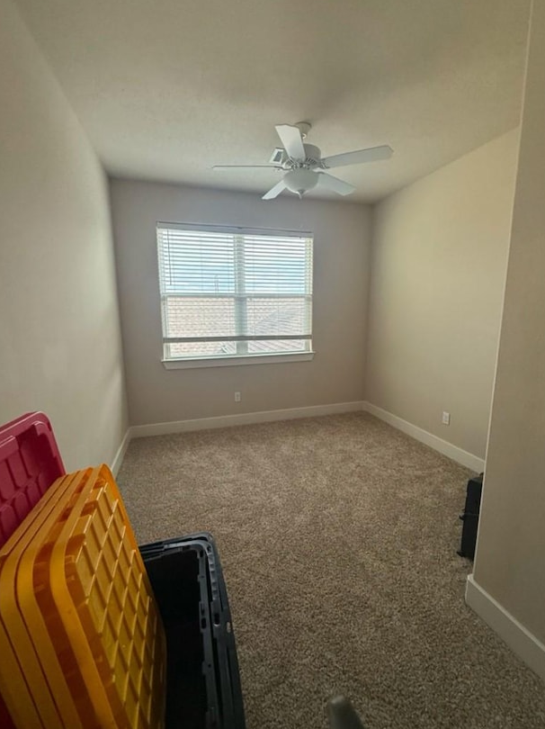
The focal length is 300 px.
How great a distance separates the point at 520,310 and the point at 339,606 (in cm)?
149

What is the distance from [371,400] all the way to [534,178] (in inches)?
124

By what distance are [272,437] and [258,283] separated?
1.77 m

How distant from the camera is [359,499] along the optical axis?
7.21 feet

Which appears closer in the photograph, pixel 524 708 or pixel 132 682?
pixel 132 682

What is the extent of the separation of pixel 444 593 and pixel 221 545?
117 cm

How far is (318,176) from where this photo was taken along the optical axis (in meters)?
2.07

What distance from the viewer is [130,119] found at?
6.36 ft

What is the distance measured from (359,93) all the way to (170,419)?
10.6ft

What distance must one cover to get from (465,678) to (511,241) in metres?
1.66

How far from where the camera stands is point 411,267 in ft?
10.4

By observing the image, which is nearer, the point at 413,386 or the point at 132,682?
the point at 132,682

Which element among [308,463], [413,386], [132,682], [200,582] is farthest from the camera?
[413,386]

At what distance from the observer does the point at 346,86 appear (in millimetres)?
1660

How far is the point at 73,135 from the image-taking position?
6.06ft

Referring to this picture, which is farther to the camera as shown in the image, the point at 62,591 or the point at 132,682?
the point at 132,682

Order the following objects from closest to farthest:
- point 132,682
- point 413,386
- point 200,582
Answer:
point 132,682 < point 200,582 < point 413,386

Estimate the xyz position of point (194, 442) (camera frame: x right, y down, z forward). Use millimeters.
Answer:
(-816, 812, 3148)

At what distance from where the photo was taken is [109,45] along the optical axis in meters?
1.37

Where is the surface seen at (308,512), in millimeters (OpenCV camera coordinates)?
(242, 1007, 2062)

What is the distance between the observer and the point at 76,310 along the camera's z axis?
1.85m

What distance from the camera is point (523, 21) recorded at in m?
1.27

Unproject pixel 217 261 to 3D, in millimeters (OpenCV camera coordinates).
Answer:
(-617, -1152, 3309)
